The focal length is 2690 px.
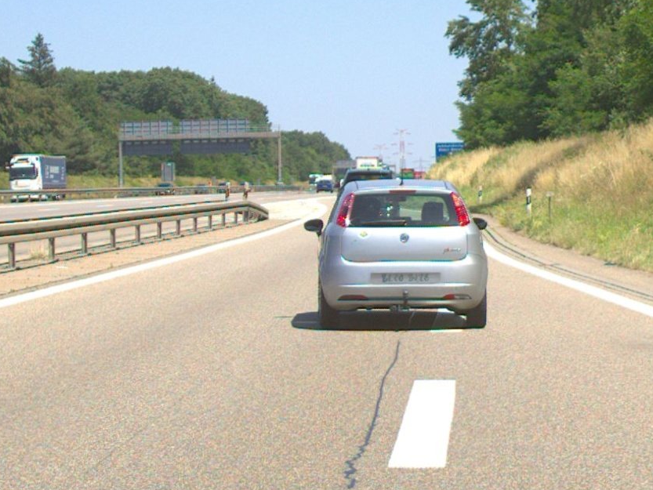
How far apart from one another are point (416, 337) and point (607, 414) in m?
8.22

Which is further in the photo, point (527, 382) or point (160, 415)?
point (527, 382)

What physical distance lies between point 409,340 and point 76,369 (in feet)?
16.2

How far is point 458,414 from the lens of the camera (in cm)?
1739

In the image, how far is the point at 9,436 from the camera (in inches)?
622

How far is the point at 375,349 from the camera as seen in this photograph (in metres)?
23.8

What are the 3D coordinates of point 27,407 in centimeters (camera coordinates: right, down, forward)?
(-198, 106, 1780)

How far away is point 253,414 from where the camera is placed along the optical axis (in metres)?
17.4

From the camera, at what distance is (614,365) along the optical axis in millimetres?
21579

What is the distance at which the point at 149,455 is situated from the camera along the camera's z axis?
1497 cm

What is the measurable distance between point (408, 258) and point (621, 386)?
18.4 ft

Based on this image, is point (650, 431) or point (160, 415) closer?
point (650, 431)

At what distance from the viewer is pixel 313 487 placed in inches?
528

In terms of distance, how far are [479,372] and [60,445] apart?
6.33m

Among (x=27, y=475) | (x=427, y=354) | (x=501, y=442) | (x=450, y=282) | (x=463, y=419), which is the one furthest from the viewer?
(x=450, y=282)

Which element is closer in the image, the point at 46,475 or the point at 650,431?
the point at 46,475

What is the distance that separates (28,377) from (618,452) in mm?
6471

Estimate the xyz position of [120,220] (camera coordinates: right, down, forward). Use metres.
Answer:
(-3.86, -0.45, 50.28)

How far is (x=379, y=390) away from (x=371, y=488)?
5841 millimetres

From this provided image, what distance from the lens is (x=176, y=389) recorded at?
19401 millimetres

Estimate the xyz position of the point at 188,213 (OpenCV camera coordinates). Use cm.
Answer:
(-312, -70, 6080)

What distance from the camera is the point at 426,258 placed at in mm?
24933

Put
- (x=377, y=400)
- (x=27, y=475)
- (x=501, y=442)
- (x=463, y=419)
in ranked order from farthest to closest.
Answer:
(x=377, y=400) → (x=463, y=419) → (x=501, y=442) → (x=27, y=475)
